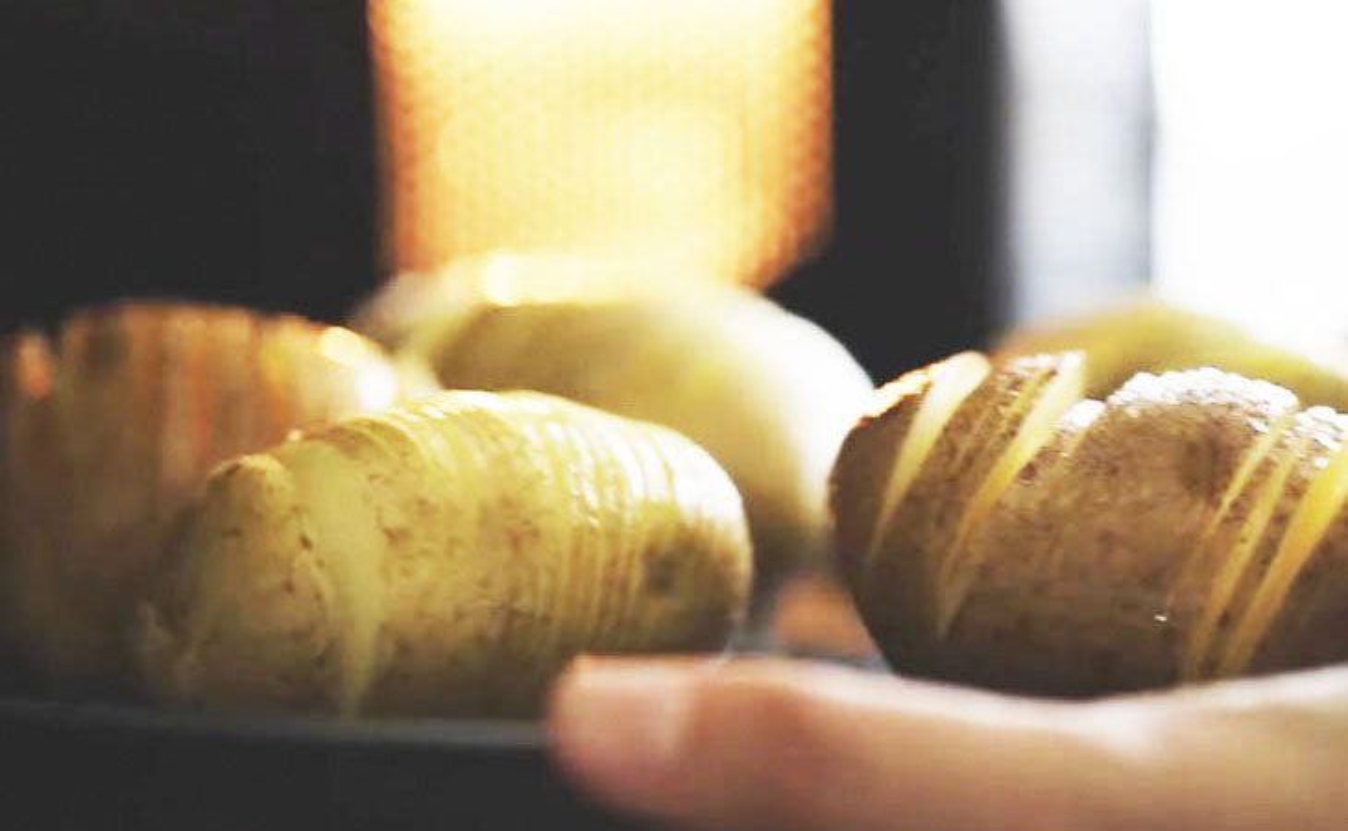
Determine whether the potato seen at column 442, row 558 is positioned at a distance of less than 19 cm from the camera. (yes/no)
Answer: no
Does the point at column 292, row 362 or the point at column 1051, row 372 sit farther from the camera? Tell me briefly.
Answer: the point at column 292, row 362
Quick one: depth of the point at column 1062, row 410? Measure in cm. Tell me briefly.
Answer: That's 38.0 cm.
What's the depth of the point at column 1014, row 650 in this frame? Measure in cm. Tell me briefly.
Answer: 36.7 cm or so.
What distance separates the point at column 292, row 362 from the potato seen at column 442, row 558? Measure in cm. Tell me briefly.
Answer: About 8.9 cm.
